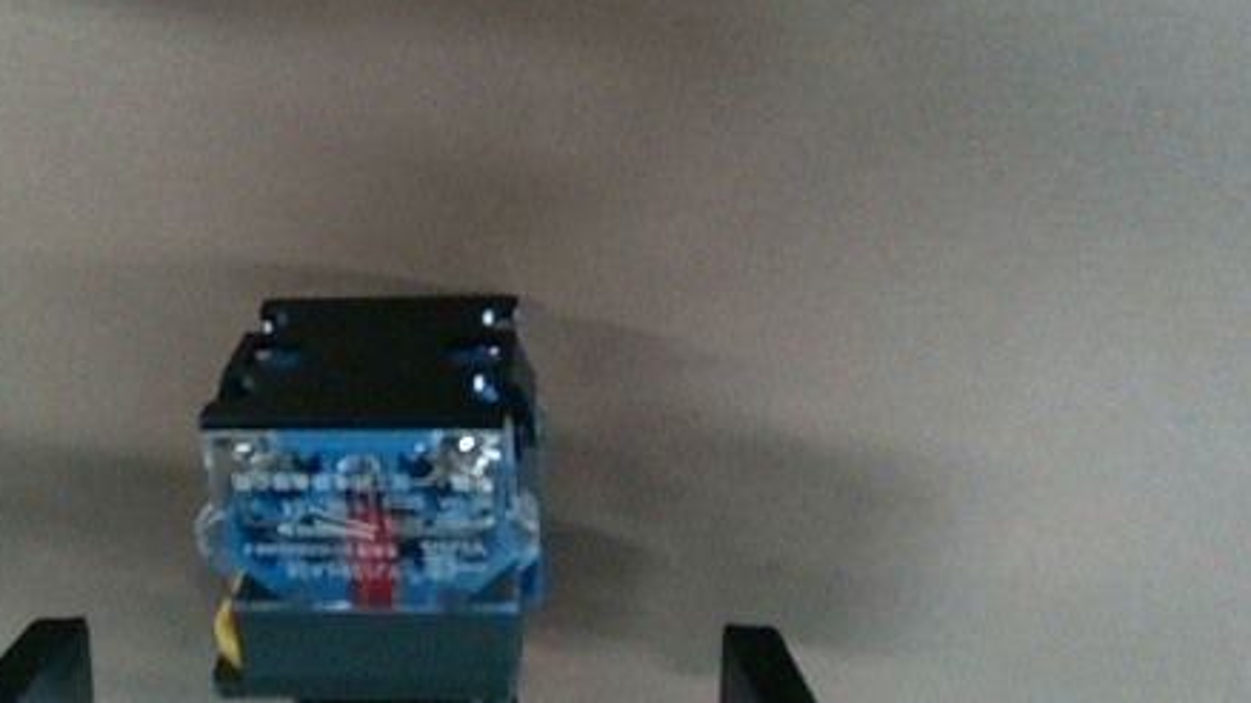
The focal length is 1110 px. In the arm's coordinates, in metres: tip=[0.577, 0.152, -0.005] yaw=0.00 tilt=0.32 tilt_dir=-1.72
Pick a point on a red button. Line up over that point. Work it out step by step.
Red button: at (398, 564)
Going straight down, the gripper lands at: (417, 652)
Gap right in the image ~ 0.002 m
Gap up in the image ~ 0.041 m
Image right, in the arm's axes = (cos(yaw), sin(yaw)) = (cos(0.00), sin(0.00)) = (1.000, 0.000)
Image up, in the arm's axes = (-sin(yaw), cos(yaw)) = (0.000, 1.000)
Move = gap right * image right + gap up * image up = 0.002 * (1.000, 0.000) + 0.041 * (0.000, 1.000) = (0.002, 0.041) m
Goal = tip + move = (0.577, 0.152) + (0.002, 0.041) = (0.579, 0.193) m
Length of the move = sqrt(0.002**2 + 0.041**2) = 0.041 m
Lined up before moving (within 0.02 m)? 0.041 >= 0.02, so no
